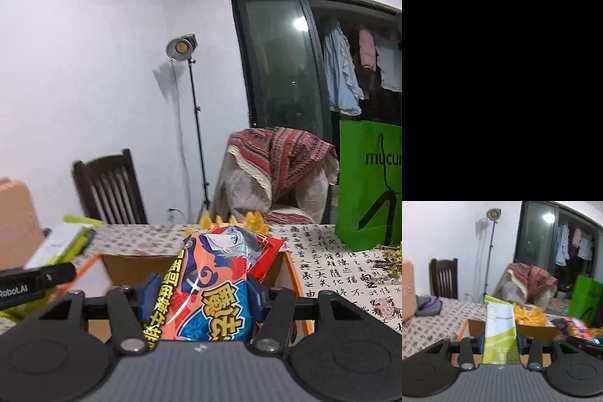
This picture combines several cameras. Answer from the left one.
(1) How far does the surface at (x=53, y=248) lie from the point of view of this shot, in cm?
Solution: 18.4 centimetres
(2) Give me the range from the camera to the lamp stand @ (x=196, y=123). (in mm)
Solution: 1617 millimetres
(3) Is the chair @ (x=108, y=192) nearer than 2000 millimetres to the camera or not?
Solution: Yes
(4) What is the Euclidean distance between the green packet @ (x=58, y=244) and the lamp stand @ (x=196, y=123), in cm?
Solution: 155.6 centimetres
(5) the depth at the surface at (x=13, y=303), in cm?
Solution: 9.1 centimetres
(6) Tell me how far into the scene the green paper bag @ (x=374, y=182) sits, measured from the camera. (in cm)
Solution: 35.6 centimetres
